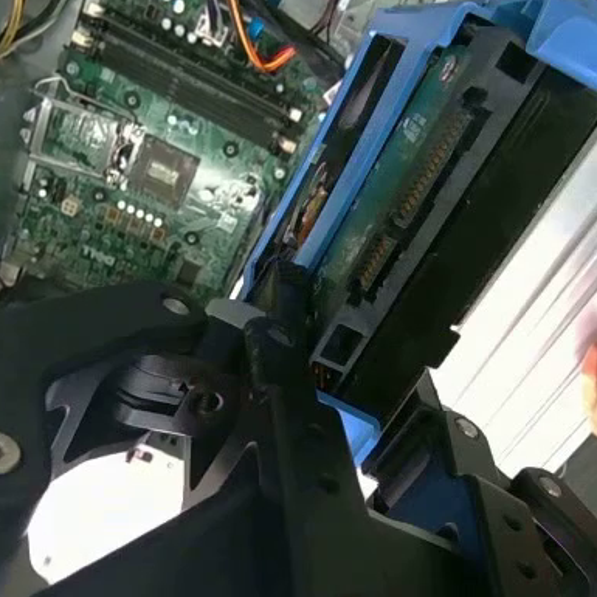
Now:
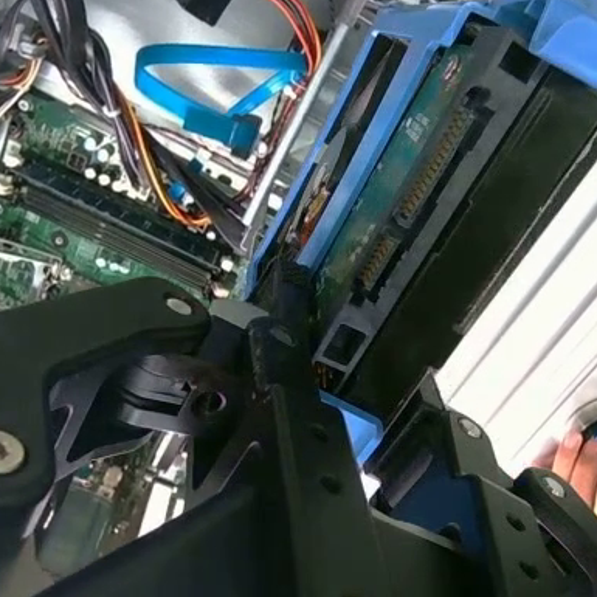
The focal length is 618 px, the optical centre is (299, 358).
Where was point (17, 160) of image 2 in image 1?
[99, 8]
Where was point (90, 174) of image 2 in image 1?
[167, 25]
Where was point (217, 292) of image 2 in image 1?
[284, 147]
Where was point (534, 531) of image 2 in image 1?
on the gripper
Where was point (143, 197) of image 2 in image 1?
[219, 43]
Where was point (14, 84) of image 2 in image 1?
out of view
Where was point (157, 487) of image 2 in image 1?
hidden
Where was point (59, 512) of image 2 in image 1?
hidden
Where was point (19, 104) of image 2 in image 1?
out of view
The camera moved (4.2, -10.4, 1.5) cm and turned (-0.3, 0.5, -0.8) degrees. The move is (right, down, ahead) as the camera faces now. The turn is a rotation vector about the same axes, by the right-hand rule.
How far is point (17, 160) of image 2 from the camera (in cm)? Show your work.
Match in image 1: (99, 8)
Lens distortion: small
With the camera's turn undone = (99, 8) rotated by (0.3, -0.5, 0.8) degrees = (97, 0)
Shift in y = 0 - 160 = -160 px
Pixels from centre = 0 - 358 = -358 px
Depth = (focal length * move down - pixels from centre * move ahead) / shift = (618 * (-10.4) - (-358) * 1.5) / (-160) = (-6427.2 - (-537)) / (-160) = -5890.2 / (-160) = 36.8 cm
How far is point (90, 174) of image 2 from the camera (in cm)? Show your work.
Match in image 1: (167, 25)
Lens distortion: small
With the camera's turn undone = (167, 25) rotated by (0.3, -0.5, 0.8) degrees = (166, 18)
Shift in y = 18 - 174 = -156 px
Pixels from centre = 18 - 358 = -340 px
Depth = (focal length * move down - pixels from centre * move ahead) / shift = (618 * (-10.4) - (-340) * 1.5) / (-156) = (-6427.2 - (-510)) / (-156) = -5917.2 / (-156) = 37.9 cm
